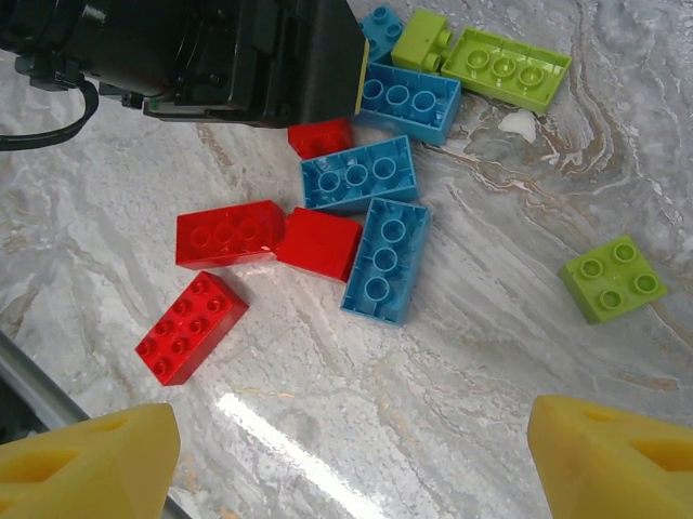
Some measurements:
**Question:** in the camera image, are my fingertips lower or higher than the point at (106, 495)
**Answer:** higher

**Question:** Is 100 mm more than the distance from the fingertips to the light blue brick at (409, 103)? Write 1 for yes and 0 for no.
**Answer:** 0

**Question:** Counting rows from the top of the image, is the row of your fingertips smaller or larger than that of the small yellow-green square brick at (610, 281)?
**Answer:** larger

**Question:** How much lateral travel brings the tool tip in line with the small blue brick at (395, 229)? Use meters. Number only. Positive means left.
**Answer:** -0.025

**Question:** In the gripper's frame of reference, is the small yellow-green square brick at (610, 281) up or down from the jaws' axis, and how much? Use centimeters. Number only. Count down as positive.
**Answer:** 2.0

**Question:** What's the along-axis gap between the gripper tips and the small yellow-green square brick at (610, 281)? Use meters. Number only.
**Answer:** 0.102

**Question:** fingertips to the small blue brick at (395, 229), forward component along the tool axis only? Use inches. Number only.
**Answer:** 5.6

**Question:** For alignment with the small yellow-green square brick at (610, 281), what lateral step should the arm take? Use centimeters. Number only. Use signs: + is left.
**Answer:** -12.1

